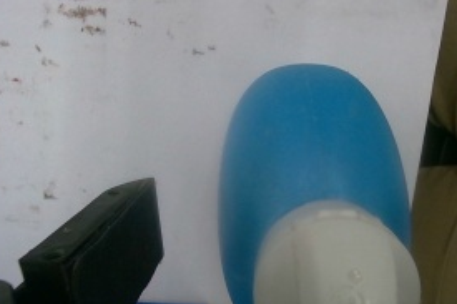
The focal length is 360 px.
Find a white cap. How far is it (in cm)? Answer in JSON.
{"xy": [338, 278], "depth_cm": 6.0}
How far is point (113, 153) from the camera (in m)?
0.24
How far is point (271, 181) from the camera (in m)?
0.09
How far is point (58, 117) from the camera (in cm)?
23.9
